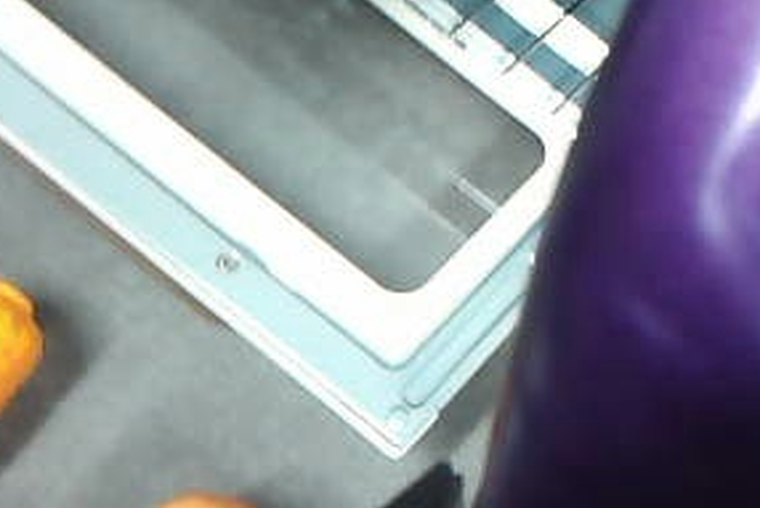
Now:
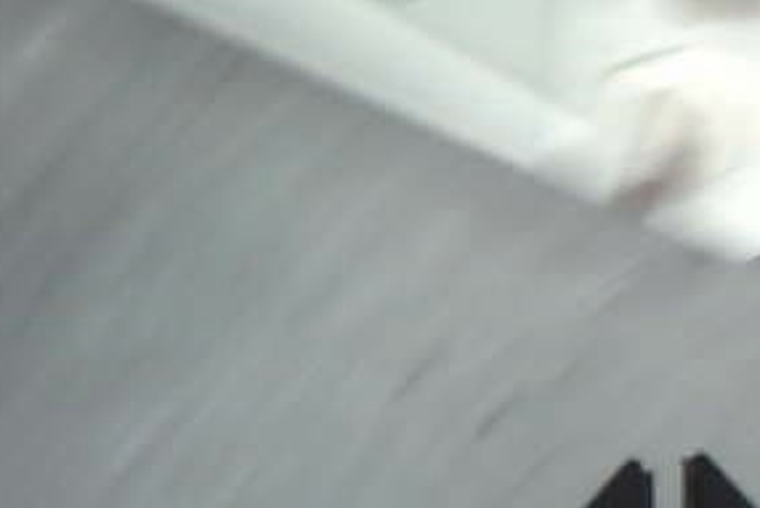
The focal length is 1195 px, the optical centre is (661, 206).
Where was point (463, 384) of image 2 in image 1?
hidden
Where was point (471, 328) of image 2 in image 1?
hidden
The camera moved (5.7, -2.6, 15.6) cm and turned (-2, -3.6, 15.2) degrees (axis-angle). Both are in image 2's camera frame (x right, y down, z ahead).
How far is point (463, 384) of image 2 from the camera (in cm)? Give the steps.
Same point in image 1: hidden, so can't triangulate
Depth by eye ≈ 31.9 cm
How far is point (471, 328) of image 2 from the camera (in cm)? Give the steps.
Same point in image 1: hidden, so can't triangulate
Depth by eye ≈ 32.7 cm
